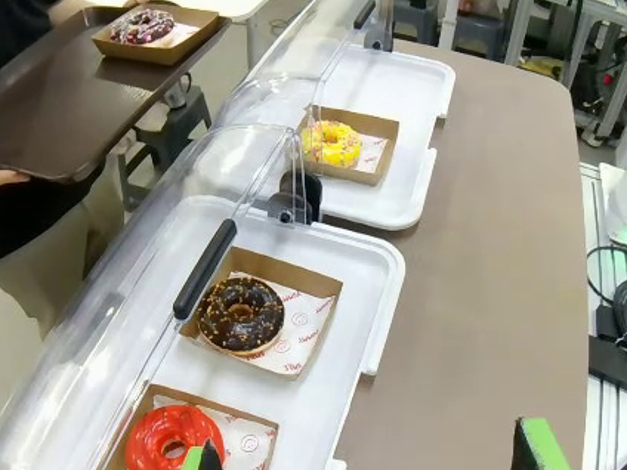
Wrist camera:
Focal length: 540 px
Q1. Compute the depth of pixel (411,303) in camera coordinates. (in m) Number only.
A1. 0.612

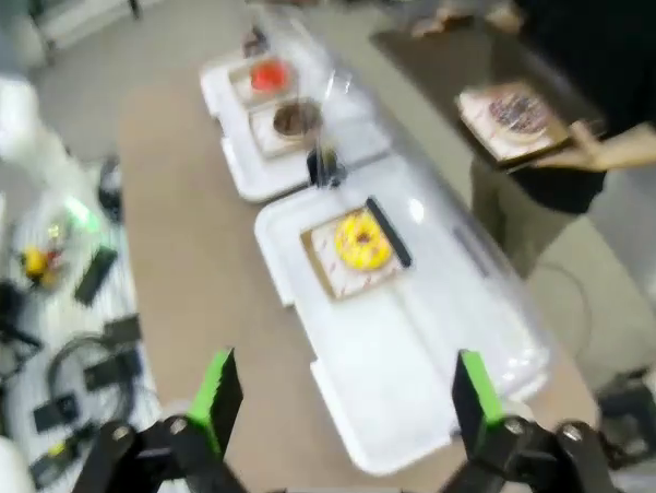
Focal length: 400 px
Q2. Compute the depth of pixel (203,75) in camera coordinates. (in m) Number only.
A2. 0.899

